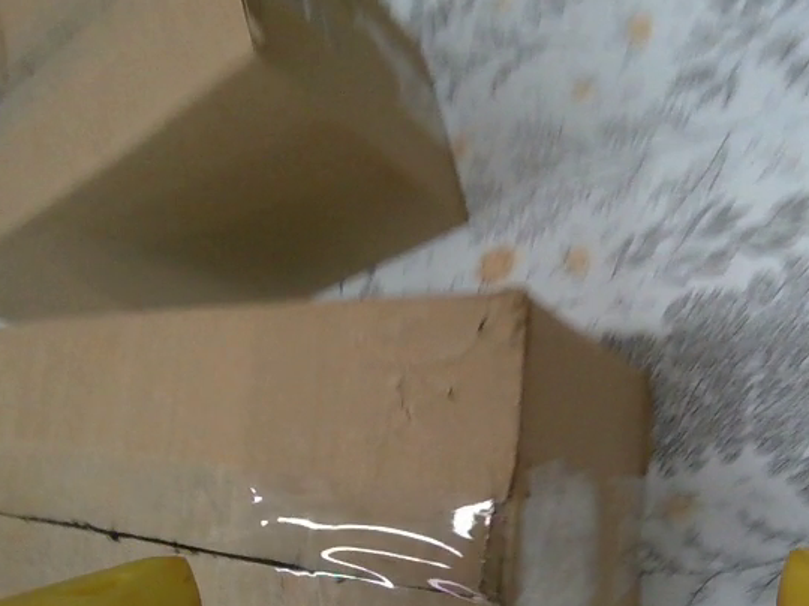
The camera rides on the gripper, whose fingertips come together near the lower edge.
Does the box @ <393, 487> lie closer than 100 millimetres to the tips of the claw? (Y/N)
Y
